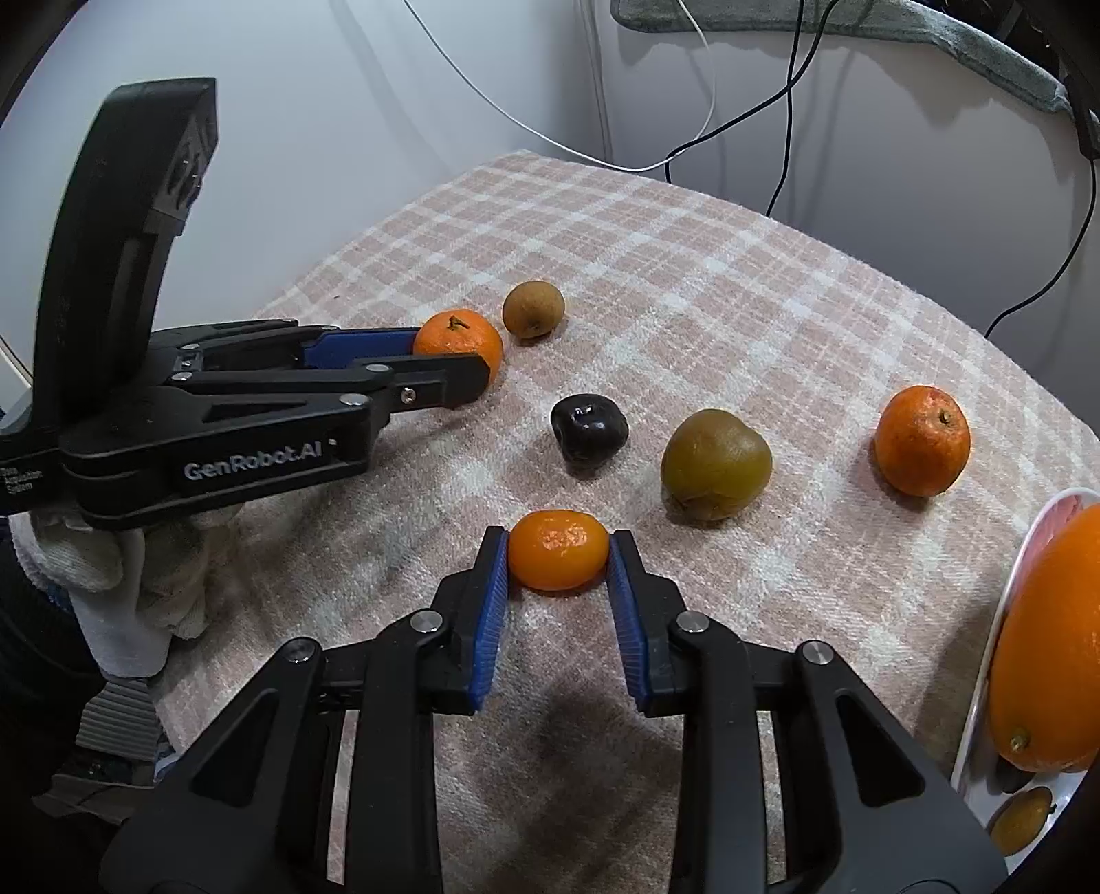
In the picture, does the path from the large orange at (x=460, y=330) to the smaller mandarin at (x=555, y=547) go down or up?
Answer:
Down.
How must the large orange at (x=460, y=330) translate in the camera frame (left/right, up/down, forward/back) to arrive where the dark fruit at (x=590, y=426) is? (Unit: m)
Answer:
0.048 metres right / 0.038 metres down / 0.026 metres back.
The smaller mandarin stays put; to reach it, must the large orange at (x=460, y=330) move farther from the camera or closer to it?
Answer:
Closer.
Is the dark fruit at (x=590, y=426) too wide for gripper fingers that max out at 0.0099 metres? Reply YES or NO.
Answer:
YES.
